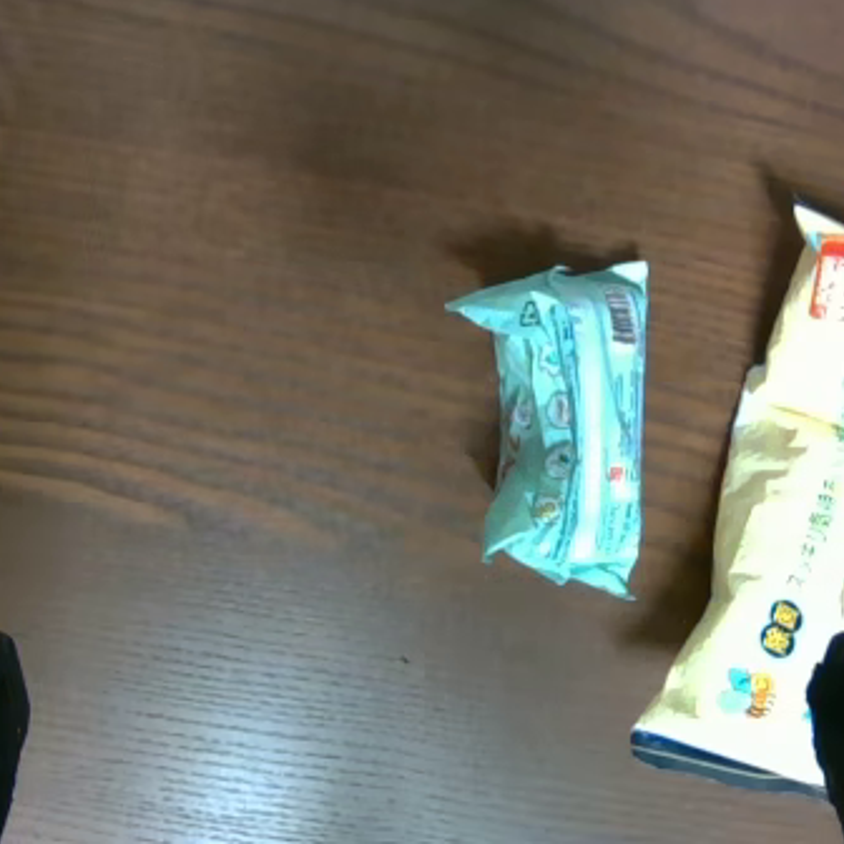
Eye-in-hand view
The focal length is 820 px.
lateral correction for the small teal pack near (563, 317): right
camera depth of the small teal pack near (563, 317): 28 centimetres
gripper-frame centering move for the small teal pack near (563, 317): 5 centimetres to the right / 3 centimetres down
